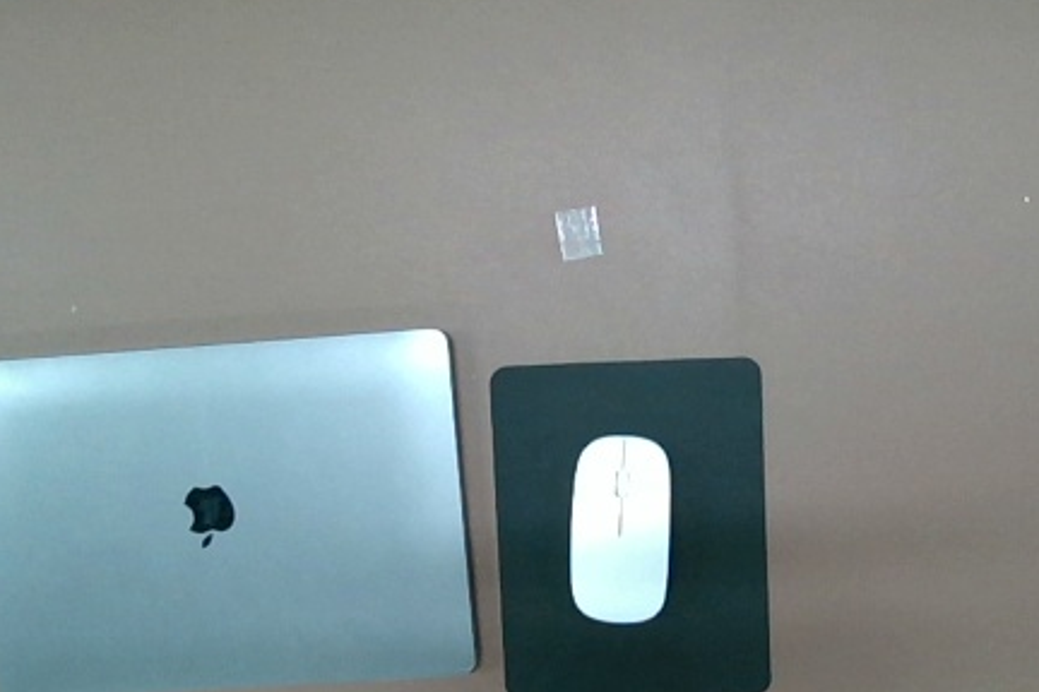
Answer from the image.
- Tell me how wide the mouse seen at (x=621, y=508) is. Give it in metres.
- 0.057 m
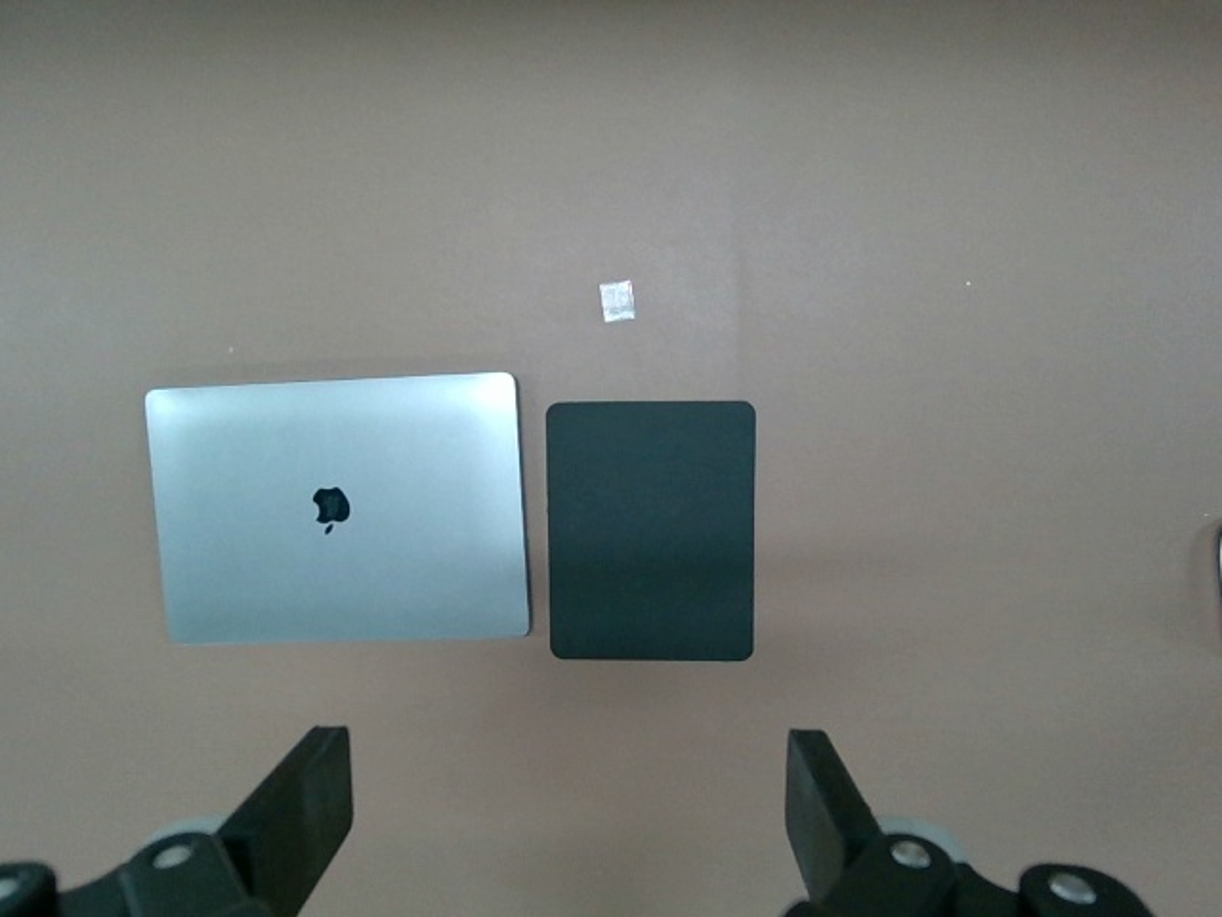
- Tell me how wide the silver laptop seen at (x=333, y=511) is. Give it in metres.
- 0.208 m
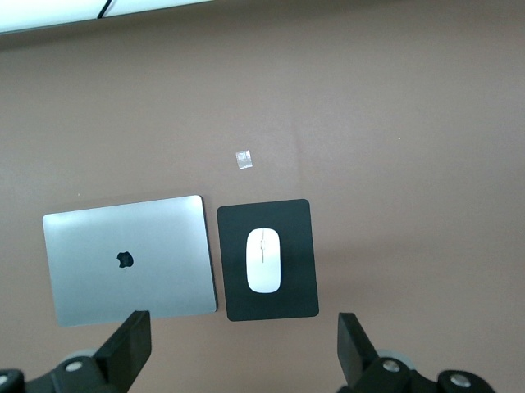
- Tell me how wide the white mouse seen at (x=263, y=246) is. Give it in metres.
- 0.057 m
